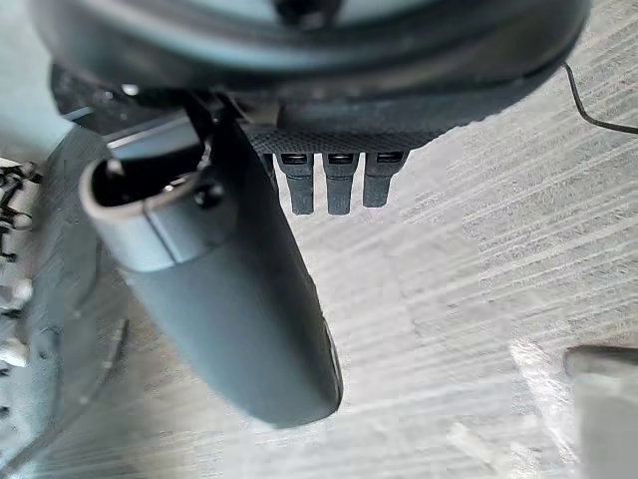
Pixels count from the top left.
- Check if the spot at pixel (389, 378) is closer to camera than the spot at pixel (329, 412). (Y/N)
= N
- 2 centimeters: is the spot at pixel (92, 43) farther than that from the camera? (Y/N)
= Y
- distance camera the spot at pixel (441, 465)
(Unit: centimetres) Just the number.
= 57.7
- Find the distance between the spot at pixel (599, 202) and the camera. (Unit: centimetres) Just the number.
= 52.1
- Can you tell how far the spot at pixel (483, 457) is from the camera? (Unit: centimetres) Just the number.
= 54.2
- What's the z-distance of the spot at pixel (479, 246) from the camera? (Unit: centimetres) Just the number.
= 60.9
